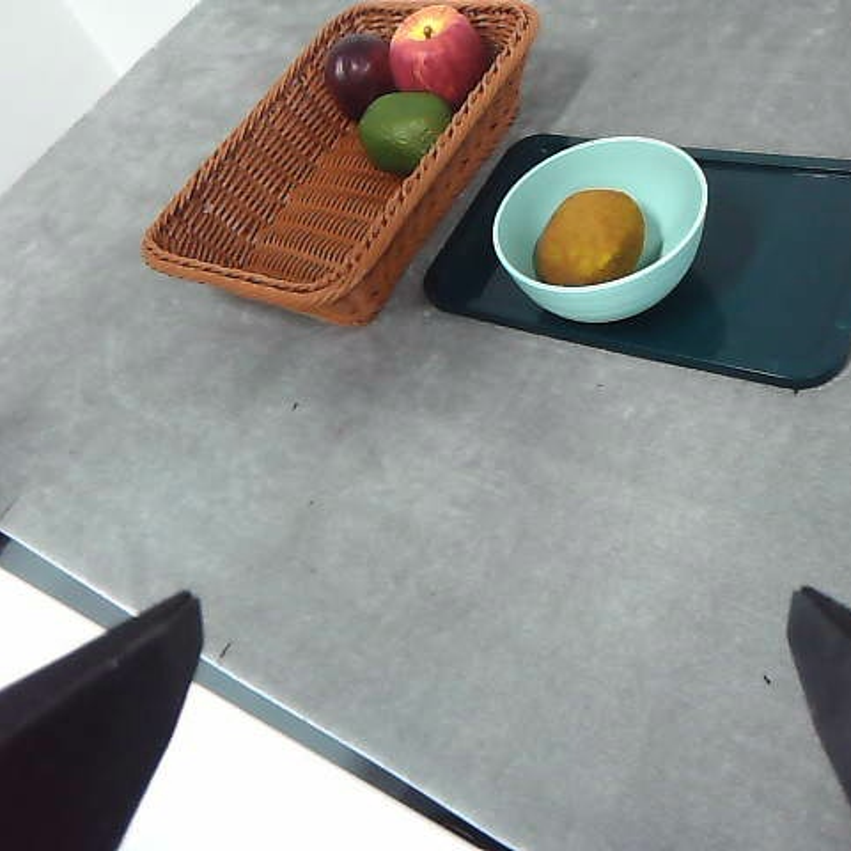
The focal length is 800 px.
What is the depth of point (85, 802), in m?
0.095
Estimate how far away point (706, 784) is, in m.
0.328
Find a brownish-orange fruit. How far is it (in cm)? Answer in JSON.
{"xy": [587, 236], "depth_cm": 45.2}
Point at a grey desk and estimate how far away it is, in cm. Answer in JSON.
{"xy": [536, 532], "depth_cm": 41.3}
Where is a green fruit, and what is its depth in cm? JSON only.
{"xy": [401, 128], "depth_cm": 55.2}
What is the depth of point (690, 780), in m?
0.330
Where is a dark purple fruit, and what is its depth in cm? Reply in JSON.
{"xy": [357, 71], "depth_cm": 59.3}
